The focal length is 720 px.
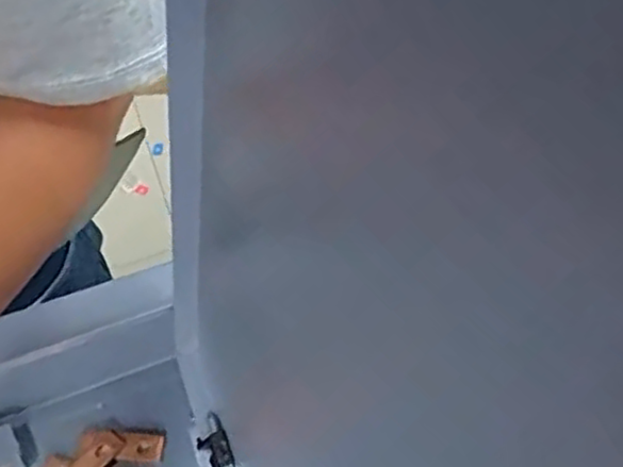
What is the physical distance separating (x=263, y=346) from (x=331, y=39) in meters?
0.29

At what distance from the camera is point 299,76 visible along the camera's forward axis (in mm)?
503

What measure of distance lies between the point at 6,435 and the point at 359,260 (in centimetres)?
28.1

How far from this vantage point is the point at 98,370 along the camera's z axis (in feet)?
1.79

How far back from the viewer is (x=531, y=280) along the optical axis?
47.5cm

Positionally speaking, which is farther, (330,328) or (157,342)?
(330,328)

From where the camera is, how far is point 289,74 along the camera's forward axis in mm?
511

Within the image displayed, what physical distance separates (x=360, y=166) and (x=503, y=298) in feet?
0.45

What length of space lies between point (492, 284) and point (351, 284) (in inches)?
4.76

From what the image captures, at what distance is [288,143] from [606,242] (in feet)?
0.81

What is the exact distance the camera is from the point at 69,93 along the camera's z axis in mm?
278

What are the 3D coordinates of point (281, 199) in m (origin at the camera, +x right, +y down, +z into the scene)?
(-0.024, -0.028, 0.577)

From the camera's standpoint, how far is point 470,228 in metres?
0.48

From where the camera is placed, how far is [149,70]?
0.931ft

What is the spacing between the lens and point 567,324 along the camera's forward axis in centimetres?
48.2

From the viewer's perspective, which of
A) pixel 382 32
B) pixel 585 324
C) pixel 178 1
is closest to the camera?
pixel 178 1

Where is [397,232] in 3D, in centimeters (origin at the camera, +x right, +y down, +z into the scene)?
(6.4, -0.1, 53.2)

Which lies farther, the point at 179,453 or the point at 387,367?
the point at 387,367

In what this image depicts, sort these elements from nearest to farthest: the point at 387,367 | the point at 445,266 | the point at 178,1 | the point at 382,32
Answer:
the point at 178,1 < the point at 382,32 < the point at 445,266 < the point at 387,367

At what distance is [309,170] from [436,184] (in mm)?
112

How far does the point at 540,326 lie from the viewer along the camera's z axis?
50.0 cm

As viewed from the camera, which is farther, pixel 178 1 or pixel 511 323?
pixel 511 323

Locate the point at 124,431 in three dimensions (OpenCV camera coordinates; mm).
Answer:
(-136, 144, 534)
